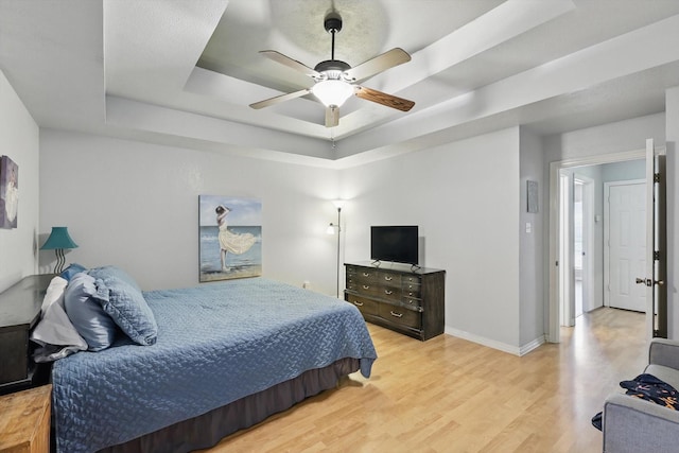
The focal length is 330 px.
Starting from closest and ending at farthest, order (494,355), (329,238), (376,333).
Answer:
(494,355) → (376,333) → (329,238)

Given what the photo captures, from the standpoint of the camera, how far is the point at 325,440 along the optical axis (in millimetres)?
2094

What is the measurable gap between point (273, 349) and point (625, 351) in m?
3.73

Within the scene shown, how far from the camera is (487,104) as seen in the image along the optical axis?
3.10m

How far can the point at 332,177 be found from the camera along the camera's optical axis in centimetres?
562

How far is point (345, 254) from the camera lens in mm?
5637

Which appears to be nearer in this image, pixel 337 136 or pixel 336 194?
pixel 337 136

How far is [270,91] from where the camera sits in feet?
11.3

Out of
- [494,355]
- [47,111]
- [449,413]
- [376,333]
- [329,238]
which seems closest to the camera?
[449,413]

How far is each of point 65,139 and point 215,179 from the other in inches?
61.7

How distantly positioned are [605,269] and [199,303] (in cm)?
596

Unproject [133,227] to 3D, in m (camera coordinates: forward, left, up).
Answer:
(3.79, 2.38, -0.01)

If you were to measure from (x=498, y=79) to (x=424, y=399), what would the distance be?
9.20ft

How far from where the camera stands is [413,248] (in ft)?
13.7

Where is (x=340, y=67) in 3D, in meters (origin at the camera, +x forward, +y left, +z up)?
(2.27, 0.00, 1.10)

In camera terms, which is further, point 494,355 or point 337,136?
point 337,136

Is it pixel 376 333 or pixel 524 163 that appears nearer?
pixel 524 163

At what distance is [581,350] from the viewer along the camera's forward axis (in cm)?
355

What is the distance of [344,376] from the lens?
9.35 feet

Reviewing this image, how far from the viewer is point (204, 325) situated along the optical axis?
231cm

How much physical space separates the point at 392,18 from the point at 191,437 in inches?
124

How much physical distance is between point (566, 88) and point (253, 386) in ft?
10.5

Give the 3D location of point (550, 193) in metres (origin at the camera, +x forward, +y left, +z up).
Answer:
(3.82, -2.45, 0.38)
